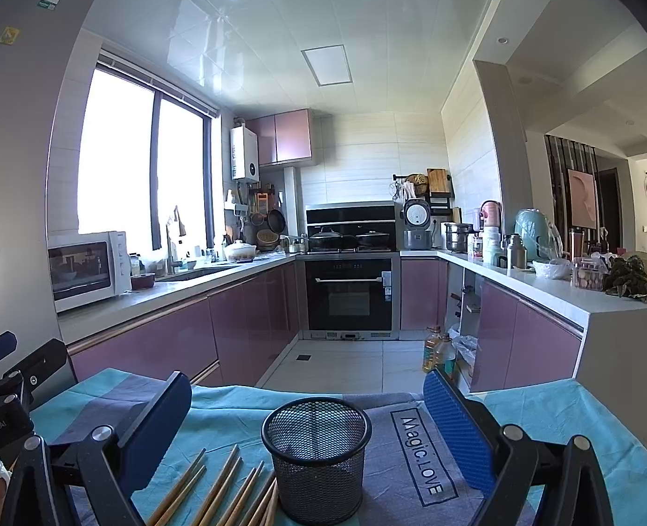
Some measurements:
Question: the camera and the oven near <351, 294> less than 1 metre apart?
a. Yes
b. No
Answer: b.

Question: Need depth of point <381, 131> from the camera.
a. 2.94 metres
b. 1.51 metres
Answer: a.

Question: how far between point <420, 378> and point <204, 155>
a. 4.29 metres
b. 2.69 metres
c. 6.82 metres
Answer: b.

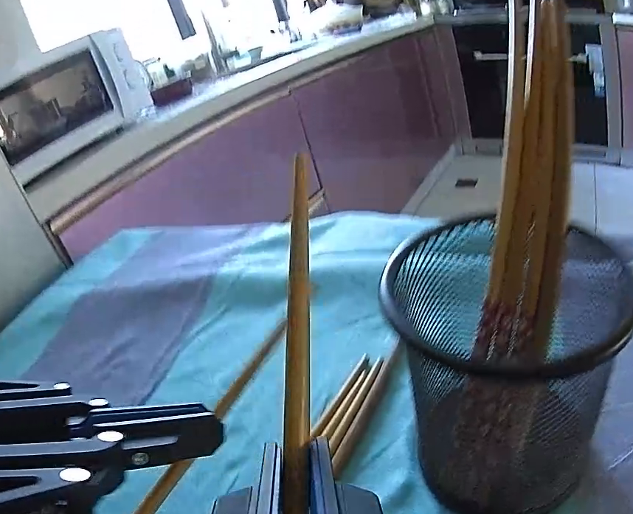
Question: the camera and point <218, 9> less than 3 metres apart?
a. Yes
b. No
Answer: a.

Question: Need depth of point <46, 304> from the camera.
a. 0.66 metres
b. 0.45 metres
Answer: b.

Question: how far between point <601, 178> and point <126, 175>
a. 1.00 metres
b. 10.39 metres
c. 4.76 metres
d. 2.18 metres
Answer: d.

